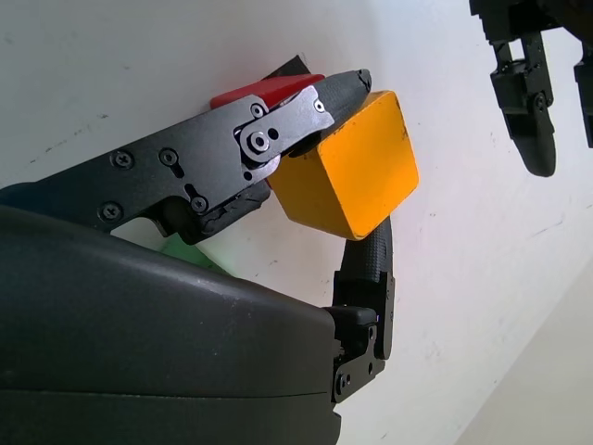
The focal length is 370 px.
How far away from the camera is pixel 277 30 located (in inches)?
8.10

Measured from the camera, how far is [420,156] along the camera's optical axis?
0.306 metres

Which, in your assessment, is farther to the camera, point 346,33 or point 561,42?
point 561,42

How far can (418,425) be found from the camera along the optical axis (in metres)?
0.462

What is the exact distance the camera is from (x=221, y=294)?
66mm

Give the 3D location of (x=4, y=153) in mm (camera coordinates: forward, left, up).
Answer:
(154, 128, 30)

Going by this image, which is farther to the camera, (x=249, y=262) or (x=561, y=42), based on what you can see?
(x=561, y=42)

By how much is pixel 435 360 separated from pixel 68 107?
43.6 centimetres

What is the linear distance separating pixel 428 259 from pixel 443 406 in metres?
0.255

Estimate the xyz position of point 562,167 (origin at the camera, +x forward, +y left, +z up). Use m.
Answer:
(0.466, -0.333, 0.072)

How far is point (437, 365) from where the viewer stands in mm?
441

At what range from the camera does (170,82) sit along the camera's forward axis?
18.3 centimetres

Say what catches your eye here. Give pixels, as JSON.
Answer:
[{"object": "yellow cube-shaped block", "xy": [348, 176]}]

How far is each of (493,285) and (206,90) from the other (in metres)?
0.421

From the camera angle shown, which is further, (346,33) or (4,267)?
(346,33)

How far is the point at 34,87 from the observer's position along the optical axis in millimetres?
154

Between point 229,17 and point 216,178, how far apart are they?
0.145 m

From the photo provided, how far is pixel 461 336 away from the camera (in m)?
0.453
